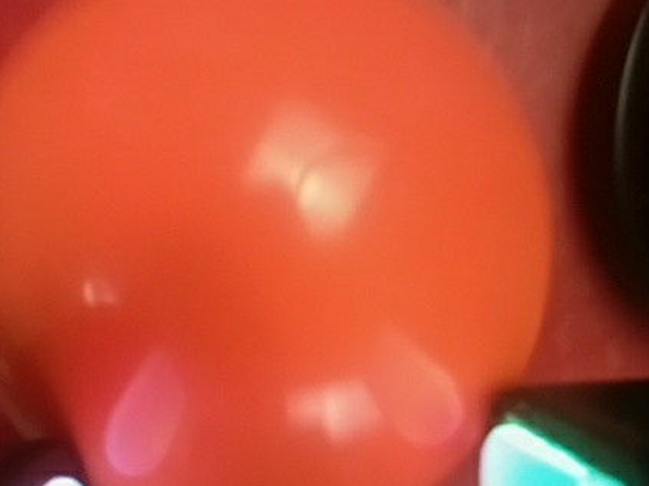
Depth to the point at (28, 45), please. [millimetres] 84
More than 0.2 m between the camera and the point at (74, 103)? No
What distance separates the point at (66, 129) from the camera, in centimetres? 7.4
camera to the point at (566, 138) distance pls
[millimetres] 100
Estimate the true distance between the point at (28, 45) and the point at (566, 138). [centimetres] 9.9
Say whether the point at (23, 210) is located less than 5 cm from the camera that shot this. No
